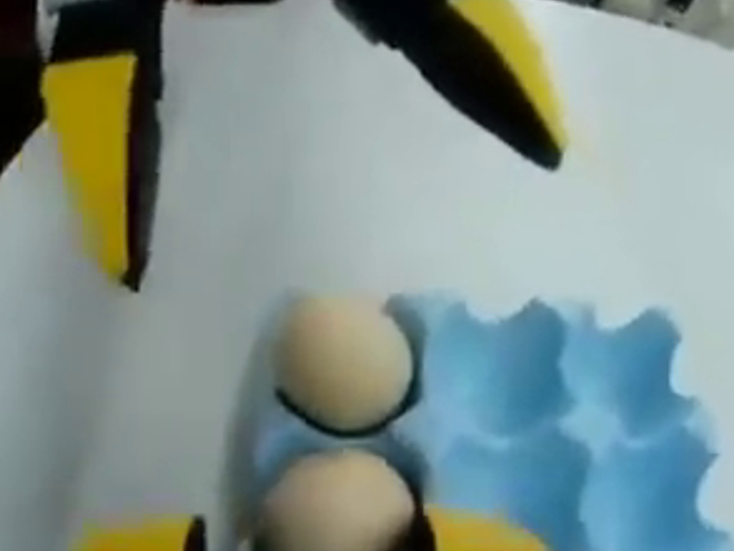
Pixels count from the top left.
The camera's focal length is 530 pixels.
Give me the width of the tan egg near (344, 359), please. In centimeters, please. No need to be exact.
4

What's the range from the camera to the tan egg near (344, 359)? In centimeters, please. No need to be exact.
14

